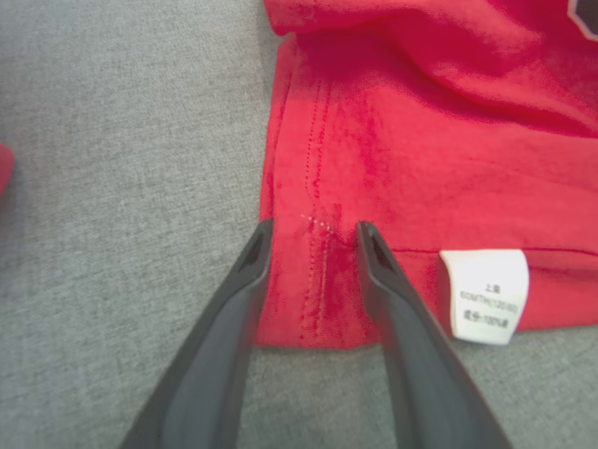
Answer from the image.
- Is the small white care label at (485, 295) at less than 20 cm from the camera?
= yes
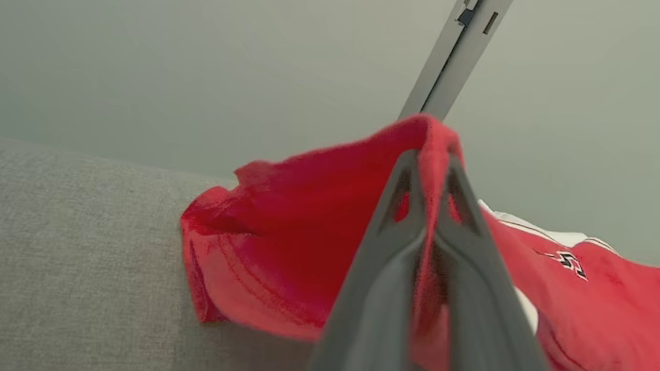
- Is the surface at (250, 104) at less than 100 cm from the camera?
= yes
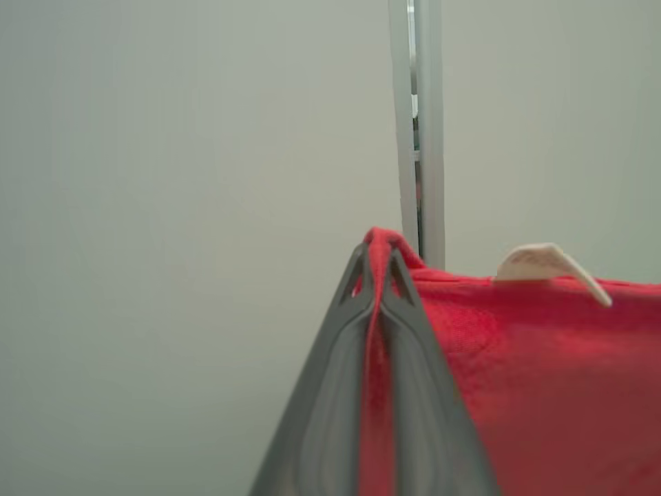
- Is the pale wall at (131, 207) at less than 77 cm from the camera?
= yes
